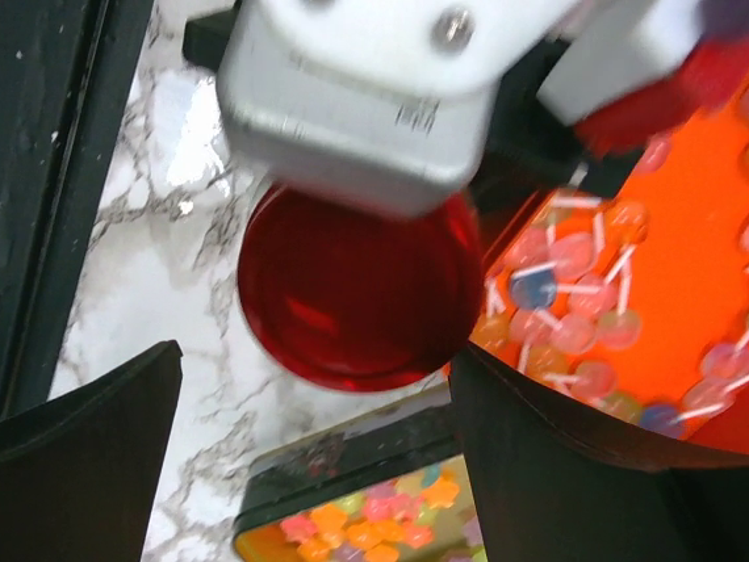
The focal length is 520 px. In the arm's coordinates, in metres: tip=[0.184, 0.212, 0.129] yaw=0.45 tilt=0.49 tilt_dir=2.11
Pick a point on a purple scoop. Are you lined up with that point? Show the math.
Purple scoop: pixel (726, 11)
Where the gripper would land: (312, 351)
Error right in the picture ≈ 0.052 m
Error up in the picture ≈ 0.080 m
Picture right, in the arm's axes = (cos(yaw), sin(yaw)) = (cos(0.45), sin(0.45)) = (0.900, 0.435)
Picture up, in the arm's axes = (-sin(yaw), cos(yaw)) = (-0.435, 0.900)
Move = error right * picture right + error up * picture up = 0.052 * (0.900, 0.435) + 0.080 * (-0.435, 0.900) = (0.012, 0.095) m
Goal = tip + move = (0.184, 0.212) + (0.012, 0.095) = (0.196, 0.307) m
Length of the move = sqrt(0.012^2 + 0.095^2) = 0.096 m
Lined up (within 0.02 m)? 0.096 >= 0.02, so no
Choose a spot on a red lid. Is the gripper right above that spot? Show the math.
Red lid: pixel (363, 301)
Where the gripper would land: (312, 351)
Error right in the picture ≈ 0.014 m
Error up in the picture ≈ 0.023 m
Picture right, in the arm's axes = (cos(yaw), sin(yaw)) = (cos(0.45), sin(0.45)) = (0.900, 0.435)
Picture up, in the arm's axes = (-sin(yaw), cos(yaw)) = (-0.435, 0.900)
Move = error right * picture right + error up * picture up = 0.014 * (0.900, 0.435) + 0.023 * (-0.435, 0.900) = (0.003, 0.027) m
Goal = tip + move = (0.184, 0.212) + (0.003, 0.027) = (0.187, 0.239) m
Length of the move = sqrt(0.003^2 + 0.027^2) = 0.027 m
Lined up (within 0.02 m)? 0.027 >= 0.02, so no
